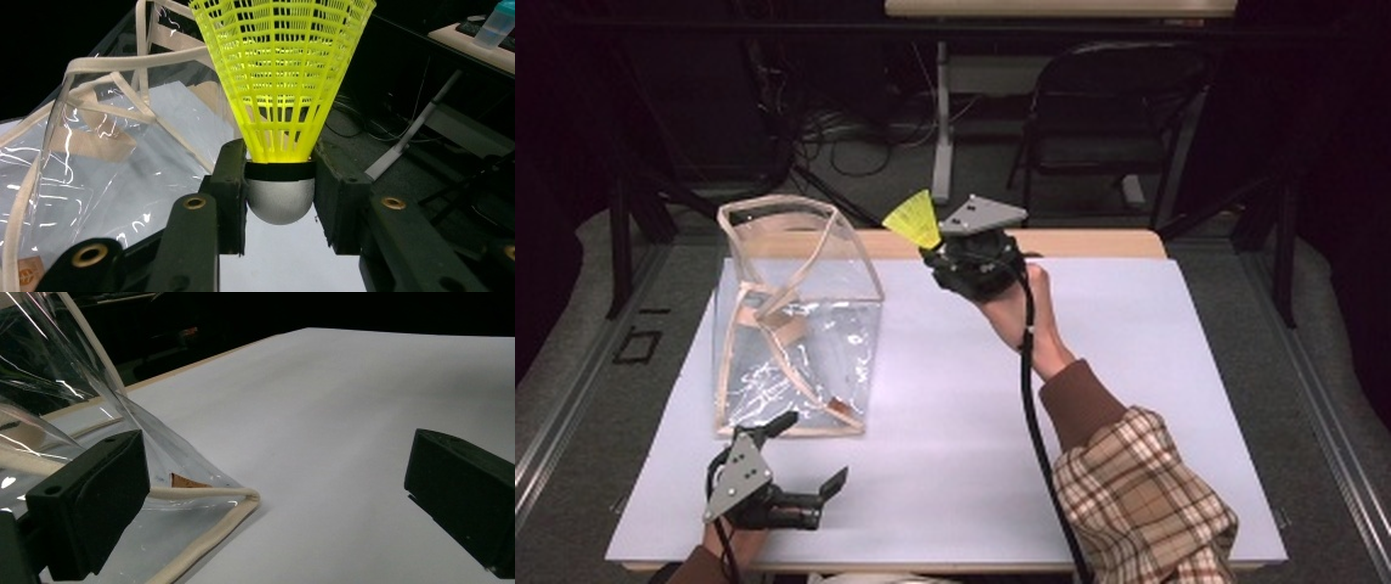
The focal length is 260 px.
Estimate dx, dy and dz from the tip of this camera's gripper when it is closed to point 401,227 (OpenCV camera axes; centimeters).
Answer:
(2.4, 1.2, -5.2)

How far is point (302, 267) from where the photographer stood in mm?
312

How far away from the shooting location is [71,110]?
10.54 inches

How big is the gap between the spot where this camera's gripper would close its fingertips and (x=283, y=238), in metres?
0.248

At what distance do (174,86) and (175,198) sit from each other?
0.862 feet

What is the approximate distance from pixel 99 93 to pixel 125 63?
0.156m

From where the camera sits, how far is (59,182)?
31.3 centimetres

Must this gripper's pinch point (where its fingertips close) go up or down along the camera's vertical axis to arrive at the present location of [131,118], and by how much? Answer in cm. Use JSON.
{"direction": "up", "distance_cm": 3.7}

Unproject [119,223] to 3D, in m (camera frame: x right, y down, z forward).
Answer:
(-0.159, 0.090, 0.303)

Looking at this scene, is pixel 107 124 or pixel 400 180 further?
pixel 400 180

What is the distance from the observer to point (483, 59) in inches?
33.94

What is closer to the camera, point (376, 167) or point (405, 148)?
point (376, 167)

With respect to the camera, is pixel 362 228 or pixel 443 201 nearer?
pixel 362 228

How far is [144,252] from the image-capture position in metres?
0.063

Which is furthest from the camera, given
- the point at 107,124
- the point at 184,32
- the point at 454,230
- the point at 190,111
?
the point at 454,230

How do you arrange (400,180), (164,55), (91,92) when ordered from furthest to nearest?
(400,180)
(91,92)
(164,55)

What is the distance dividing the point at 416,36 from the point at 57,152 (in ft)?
3.121

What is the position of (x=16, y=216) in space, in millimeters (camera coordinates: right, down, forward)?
(-213, 62, 233)

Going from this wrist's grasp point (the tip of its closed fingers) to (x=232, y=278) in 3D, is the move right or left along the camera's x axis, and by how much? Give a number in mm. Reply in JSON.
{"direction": "left", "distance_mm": 35}

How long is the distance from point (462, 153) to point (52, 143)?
82.21 inches

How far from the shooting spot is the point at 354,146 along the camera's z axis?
155.0 cm

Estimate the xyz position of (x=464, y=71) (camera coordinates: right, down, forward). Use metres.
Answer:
(0.602, -0.216, 0.760)

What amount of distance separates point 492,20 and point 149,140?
1135mm

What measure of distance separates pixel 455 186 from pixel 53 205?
1219 mm

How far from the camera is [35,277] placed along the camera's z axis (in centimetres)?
23.0

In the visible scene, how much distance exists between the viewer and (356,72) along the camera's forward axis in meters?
1.701

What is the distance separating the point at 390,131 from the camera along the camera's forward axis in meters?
1.691
